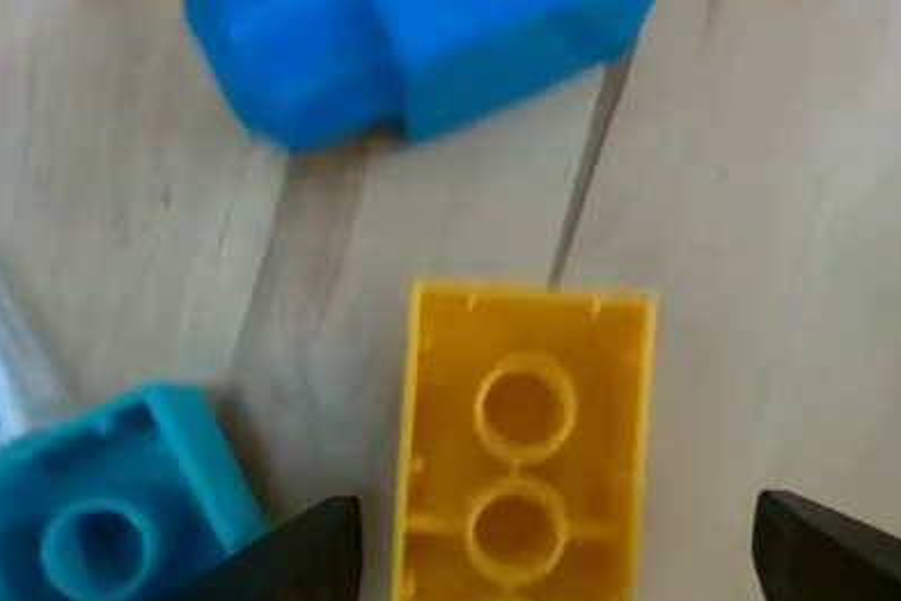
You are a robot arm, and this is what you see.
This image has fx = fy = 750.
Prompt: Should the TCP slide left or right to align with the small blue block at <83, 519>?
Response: left

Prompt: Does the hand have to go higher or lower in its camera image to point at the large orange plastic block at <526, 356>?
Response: up

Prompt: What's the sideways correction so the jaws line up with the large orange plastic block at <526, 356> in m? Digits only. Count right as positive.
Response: -0.008

